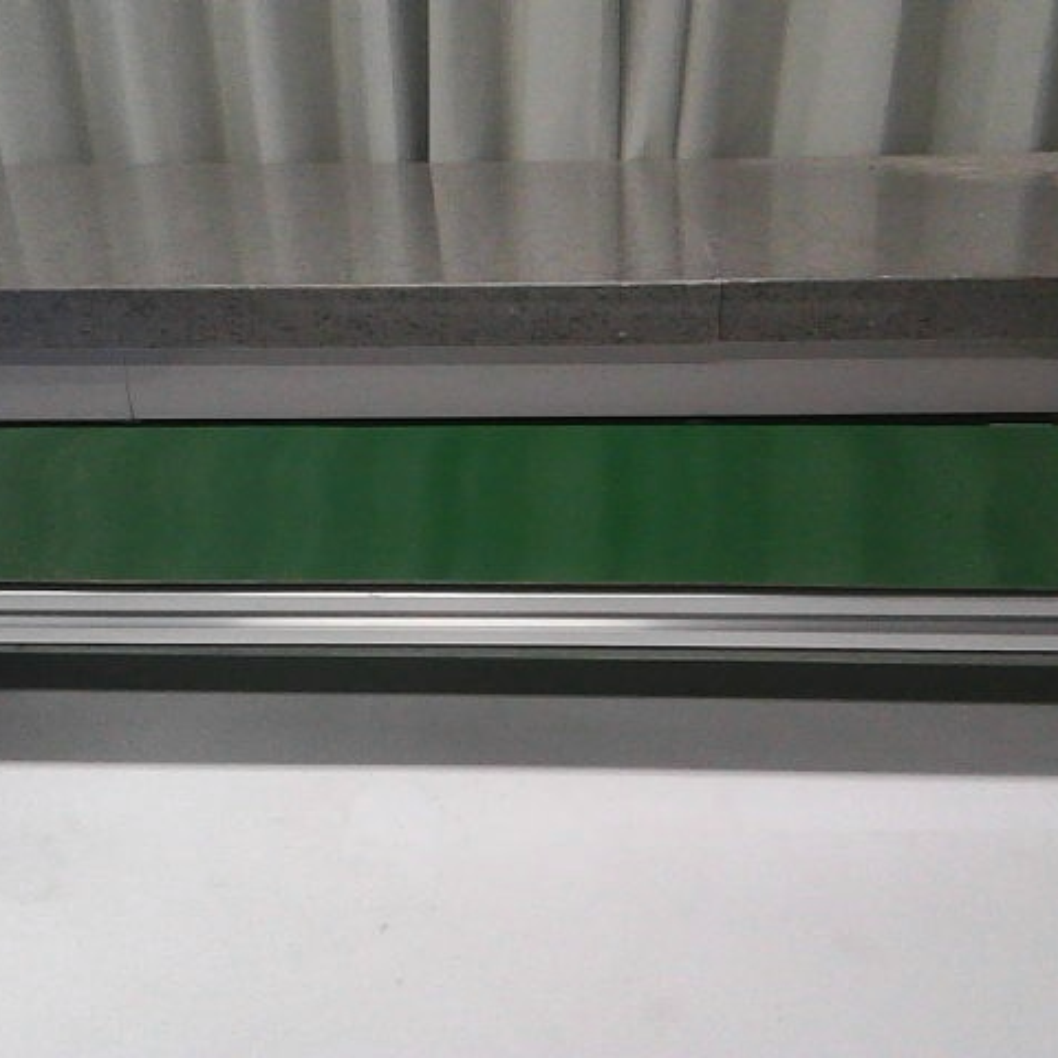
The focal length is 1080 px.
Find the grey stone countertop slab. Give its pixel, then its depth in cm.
(292, 256), 131.3 cm
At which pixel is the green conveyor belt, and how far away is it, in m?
(821, 508), 0.404 m
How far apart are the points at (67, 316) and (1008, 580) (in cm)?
56.4
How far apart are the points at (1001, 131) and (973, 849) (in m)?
1.100
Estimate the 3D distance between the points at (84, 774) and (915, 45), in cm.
117.8
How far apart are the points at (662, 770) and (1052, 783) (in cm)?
13.0
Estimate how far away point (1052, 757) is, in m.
0.376
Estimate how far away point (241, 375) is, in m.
0.690
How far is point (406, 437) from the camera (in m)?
0.480
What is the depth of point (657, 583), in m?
0.358
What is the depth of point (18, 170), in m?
1.266
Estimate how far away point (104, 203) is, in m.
1.367
